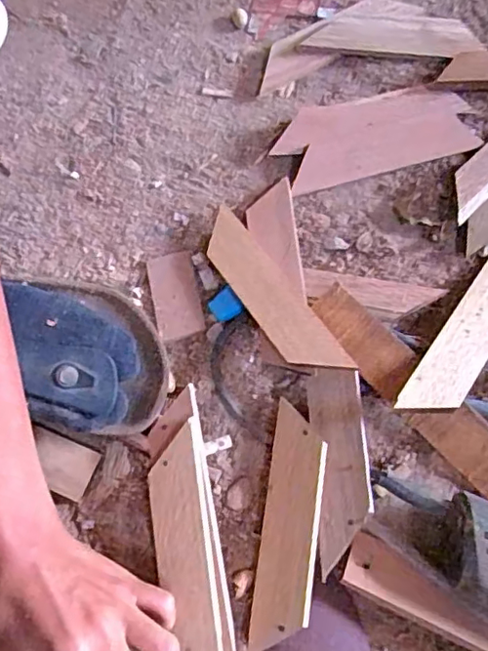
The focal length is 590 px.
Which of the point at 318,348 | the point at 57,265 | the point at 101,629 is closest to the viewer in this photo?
the point at 101,629

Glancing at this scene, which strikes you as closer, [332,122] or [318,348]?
[318,348]

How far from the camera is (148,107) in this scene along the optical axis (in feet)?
1.618

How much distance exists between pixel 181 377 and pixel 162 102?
0.771 ft

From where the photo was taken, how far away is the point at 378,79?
19.19 inches

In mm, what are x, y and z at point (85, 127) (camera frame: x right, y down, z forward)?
(-133, -166, 491)

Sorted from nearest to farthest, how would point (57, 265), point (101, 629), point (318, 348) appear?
point (101, 629) → point (318, 348) → point (57, 265)

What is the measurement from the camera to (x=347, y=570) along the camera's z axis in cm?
36.9

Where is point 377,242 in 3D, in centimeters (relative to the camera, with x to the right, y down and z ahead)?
(10.3, -6.4, 45.4)

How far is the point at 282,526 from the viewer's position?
386mm

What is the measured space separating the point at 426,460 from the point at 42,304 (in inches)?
11.25

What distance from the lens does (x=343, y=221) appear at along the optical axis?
463 millimetres

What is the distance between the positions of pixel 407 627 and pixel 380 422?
0.132m

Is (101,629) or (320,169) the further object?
(320,169)

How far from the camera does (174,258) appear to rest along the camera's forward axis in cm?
45.6

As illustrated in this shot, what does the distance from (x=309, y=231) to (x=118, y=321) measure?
16.4cm

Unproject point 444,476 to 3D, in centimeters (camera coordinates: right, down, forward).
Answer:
(13.7, 10.3, 40.3)

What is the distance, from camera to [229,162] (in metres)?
0.478

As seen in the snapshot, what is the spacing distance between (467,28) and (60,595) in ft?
1.702

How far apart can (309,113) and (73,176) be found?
0.198m

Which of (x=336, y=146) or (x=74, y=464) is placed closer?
(x=74, y=464)

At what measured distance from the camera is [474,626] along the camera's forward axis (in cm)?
36.2

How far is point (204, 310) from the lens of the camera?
44.0 cm
